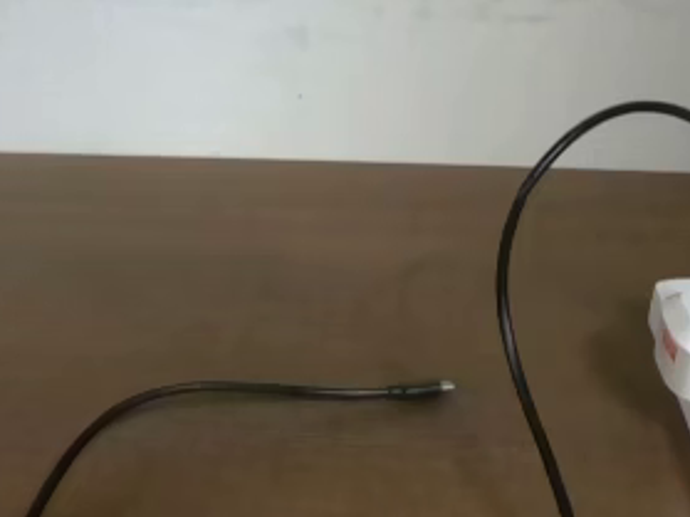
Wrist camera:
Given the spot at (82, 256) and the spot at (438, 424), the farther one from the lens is the spot at (82, 256).
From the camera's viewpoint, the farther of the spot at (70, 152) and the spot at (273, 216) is the spot at (70, 152).
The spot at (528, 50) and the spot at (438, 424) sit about 32 centimetres from each other.
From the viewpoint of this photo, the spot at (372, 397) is 38 centimetres away.
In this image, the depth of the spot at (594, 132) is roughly 60 centimetres.
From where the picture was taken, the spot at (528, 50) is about 58 centimetres away.
